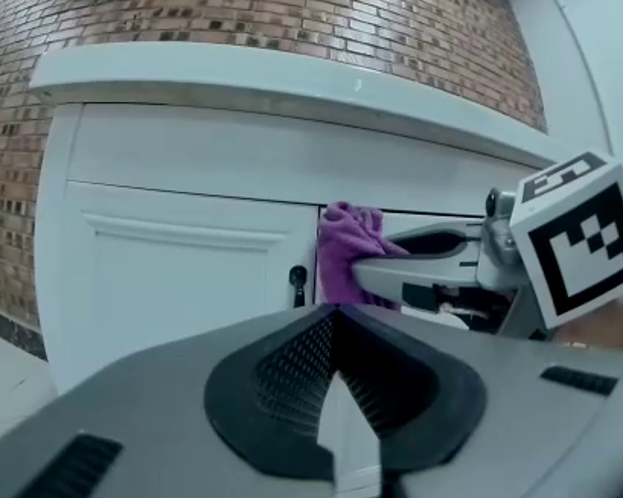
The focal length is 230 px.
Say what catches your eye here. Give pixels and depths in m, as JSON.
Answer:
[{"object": "cloth", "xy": [348, 252], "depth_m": 0.185}]

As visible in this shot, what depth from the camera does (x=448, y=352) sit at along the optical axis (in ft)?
0.220

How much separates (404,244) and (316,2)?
1000mm

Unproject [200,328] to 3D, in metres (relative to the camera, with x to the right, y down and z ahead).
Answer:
(-0.114, 0.085, 0.232)

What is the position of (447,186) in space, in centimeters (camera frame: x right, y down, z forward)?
(17.0, -7.3, 25.0)

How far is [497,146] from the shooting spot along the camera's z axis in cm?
22.6

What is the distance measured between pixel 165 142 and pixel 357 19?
0.934m

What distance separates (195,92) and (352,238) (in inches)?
7.55

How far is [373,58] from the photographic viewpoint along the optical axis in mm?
635

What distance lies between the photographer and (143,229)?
207mm

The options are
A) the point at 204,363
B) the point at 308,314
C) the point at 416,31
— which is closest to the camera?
the point at 204,363

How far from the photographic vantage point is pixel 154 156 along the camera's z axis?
0.645 ft

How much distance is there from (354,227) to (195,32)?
35.12 inches

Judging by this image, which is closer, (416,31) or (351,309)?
(351,309)

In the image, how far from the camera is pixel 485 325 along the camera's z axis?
0.459 ft

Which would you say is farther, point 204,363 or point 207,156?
point 207,156

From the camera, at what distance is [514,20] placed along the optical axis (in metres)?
0.719

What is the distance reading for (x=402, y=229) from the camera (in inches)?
9.72
